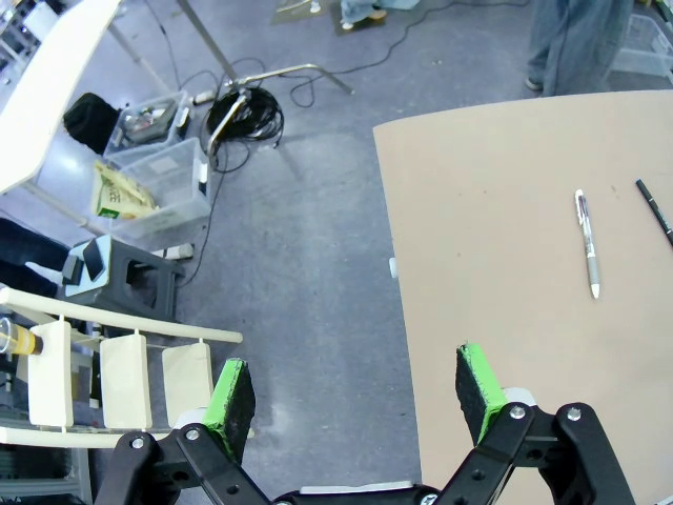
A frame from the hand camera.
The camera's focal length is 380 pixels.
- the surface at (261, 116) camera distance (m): 1.81
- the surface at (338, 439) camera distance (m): 1.25
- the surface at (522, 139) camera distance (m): 0.47
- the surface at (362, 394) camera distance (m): 1.28
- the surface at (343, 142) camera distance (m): 1.65
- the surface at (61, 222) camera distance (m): 2.04
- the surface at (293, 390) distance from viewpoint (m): 1.35
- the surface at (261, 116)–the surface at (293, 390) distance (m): 1.31
